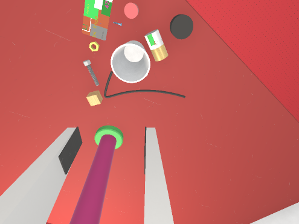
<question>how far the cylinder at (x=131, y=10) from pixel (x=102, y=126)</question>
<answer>Approx. 335 mm.</answer>
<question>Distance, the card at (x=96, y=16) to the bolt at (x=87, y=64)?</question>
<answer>Approx. 109 mm.</answer>
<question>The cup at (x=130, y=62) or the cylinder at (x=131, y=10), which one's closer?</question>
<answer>The cylinder.</answer>
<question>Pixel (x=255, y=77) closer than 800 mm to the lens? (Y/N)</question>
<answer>Y.</answer>
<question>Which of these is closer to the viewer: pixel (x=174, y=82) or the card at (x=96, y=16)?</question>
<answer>The card at (x=96, y=16).</answer>
